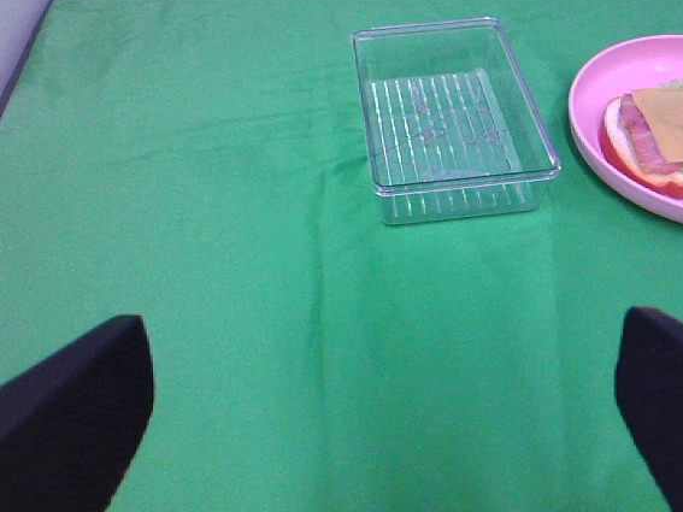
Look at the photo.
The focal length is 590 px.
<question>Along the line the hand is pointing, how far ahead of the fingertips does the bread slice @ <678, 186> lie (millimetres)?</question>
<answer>Roughly 308 mm.</answer>
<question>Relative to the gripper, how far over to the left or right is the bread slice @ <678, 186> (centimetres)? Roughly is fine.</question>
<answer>22 cm to the right.</answer>
